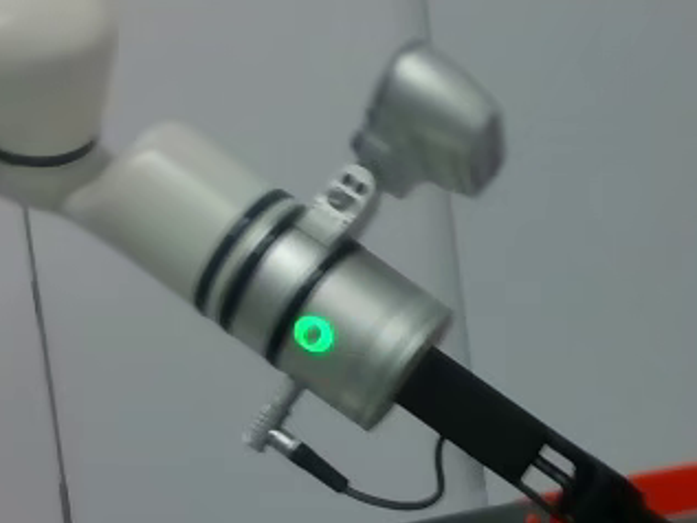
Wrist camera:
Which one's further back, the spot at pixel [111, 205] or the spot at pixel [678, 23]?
the spot at pixel [678, 23]
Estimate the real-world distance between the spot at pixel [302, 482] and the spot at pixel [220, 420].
about 7.3 cm
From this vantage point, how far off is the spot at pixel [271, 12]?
about 93.3 cm
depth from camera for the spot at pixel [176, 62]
about 91.1 cm
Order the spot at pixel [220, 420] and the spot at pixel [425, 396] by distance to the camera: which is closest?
the spot at pixel [425, 396]
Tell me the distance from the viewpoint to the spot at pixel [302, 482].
about 93.0 cm
